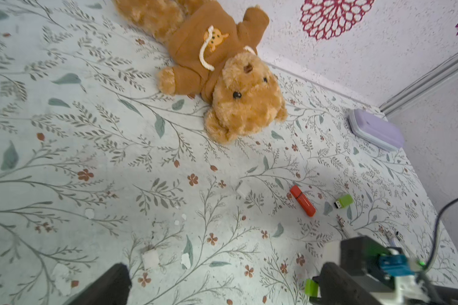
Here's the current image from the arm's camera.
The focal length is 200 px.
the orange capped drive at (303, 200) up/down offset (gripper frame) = Down 13.3 cm
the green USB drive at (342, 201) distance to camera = 40.4 cm
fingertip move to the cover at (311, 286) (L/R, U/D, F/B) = Right 10.5 cm, down 16.9 cm, forward 10.2 cm
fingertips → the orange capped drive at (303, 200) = 28.7 cm
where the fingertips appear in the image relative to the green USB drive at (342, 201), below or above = Below
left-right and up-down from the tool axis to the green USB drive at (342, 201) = Right 22.4 cm, down 16.7 cm
